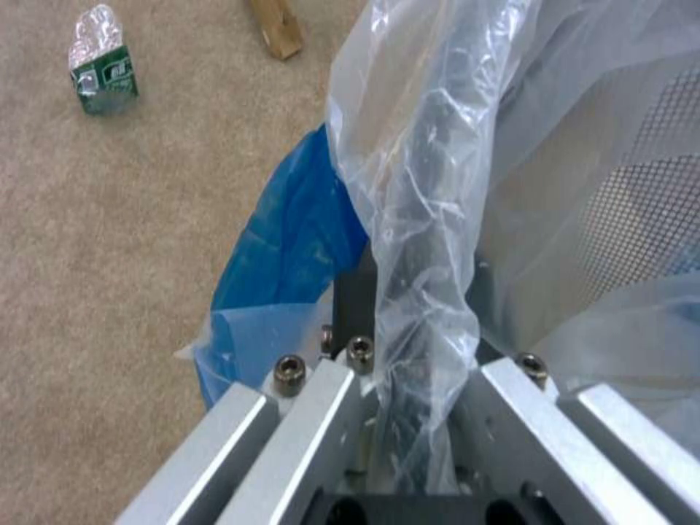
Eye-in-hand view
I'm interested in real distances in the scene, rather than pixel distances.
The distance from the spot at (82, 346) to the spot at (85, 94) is 27.3 centimetres.
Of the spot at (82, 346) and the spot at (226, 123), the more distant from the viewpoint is the spot at (226, 123).
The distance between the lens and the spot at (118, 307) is 43.3 centimetres.
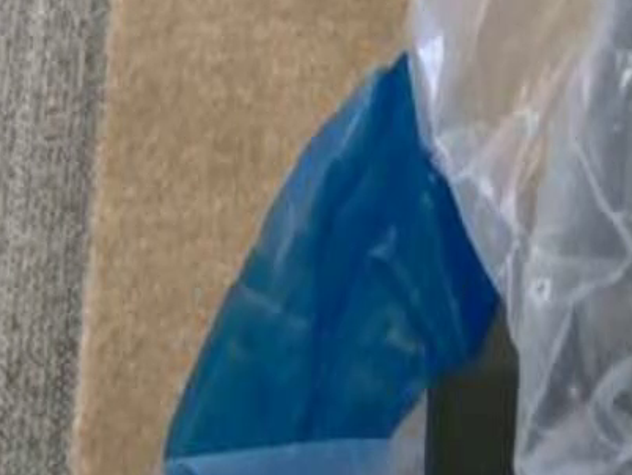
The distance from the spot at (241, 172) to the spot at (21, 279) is 12.2 centimetres.
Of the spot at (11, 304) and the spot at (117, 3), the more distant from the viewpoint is the spot at (117, 3).
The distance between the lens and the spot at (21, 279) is 44.2 centimetres.
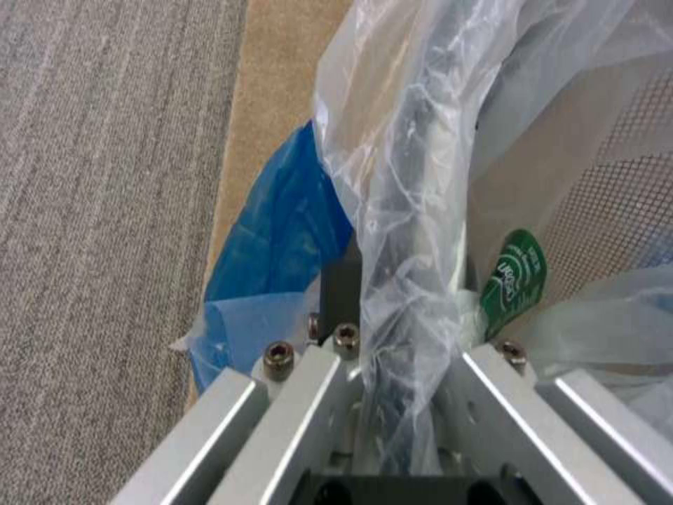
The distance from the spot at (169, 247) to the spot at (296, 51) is 31.2 centimetres.
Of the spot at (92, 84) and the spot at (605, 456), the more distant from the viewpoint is the spot at (92, 84).
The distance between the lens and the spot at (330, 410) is 8.2 centimetres.
